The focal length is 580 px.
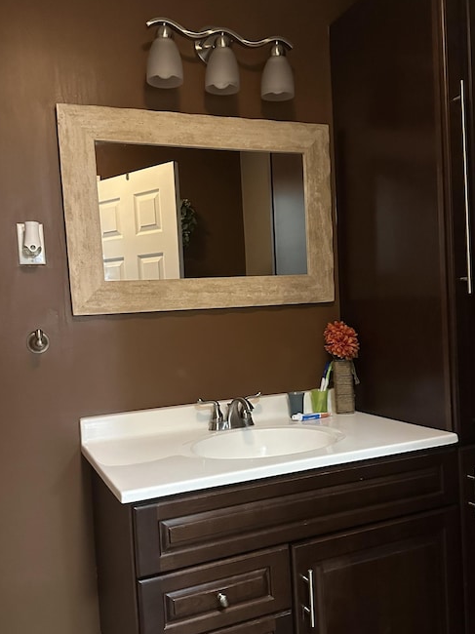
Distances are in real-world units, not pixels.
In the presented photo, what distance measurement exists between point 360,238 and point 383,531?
97 cm

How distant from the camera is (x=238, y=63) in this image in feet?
6.48

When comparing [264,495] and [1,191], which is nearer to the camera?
[264,495]

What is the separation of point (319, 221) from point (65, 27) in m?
1.01

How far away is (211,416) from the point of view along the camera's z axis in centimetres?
187

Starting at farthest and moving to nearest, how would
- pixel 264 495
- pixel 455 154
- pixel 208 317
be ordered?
pixel 208 317, pixel 455 154, pixel 264 495

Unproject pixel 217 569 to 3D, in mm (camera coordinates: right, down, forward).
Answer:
(-45, 586, 1313)

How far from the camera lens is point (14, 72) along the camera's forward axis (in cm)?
168

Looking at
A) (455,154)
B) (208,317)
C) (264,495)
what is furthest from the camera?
(208,317)

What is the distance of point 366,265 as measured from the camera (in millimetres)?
1978

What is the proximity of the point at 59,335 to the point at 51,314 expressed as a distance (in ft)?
0.21

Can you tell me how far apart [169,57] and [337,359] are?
3.65 feet

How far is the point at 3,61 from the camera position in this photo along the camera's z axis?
1.67 m

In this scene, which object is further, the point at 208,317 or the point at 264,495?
the point at 208,317

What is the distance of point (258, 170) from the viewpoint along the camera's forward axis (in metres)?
1.98

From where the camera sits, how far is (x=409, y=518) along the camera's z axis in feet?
5.11

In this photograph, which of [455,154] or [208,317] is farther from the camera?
[208,317]

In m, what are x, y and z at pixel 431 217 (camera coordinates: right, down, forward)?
(0.56, -0.28, 1.67)

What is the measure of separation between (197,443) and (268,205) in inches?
33.5

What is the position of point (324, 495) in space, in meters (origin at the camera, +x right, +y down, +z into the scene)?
(0.22, 0.45, 1.44)

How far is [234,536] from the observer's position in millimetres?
1339

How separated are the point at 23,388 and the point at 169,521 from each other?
678mm

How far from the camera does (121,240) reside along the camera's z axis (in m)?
1.78
